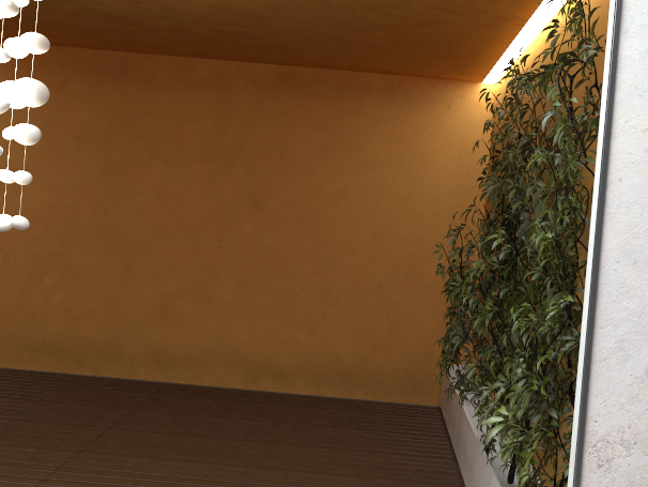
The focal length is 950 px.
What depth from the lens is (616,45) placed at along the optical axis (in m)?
2.94

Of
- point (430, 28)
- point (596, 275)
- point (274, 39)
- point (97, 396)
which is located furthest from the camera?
point (97, 396)

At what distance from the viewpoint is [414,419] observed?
803 cm

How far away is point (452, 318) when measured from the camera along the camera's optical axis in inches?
194

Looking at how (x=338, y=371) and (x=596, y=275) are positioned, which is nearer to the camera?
(x=596, y=275)

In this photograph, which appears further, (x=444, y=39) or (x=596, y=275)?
(x=444, y=39)

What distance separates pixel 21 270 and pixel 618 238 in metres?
7.03

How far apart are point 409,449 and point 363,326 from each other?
1938mm

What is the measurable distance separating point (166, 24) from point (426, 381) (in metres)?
3.93

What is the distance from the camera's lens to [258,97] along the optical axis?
8.74 metres

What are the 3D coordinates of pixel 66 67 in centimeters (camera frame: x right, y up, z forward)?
(-237, 162, 884)

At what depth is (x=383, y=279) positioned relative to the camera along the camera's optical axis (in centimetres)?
873

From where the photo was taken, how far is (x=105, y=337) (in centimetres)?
889

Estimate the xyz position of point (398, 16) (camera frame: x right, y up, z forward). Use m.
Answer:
(0.49, 1.48, 6.14)

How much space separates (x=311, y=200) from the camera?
874 centimetres

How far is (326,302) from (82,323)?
226 cm

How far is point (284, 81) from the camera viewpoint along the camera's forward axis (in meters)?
8.73

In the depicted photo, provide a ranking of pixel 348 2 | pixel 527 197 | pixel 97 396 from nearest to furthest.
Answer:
pixel 527 197 → pixel 348 2 → pixel 97 396

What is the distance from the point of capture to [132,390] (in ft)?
27.3

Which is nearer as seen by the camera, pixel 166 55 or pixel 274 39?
pixel 274 39

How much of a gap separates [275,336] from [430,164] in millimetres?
2134

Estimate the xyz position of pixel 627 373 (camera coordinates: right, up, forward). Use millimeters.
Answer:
(963, -411, 2979)

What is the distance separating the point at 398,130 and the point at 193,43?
202cm
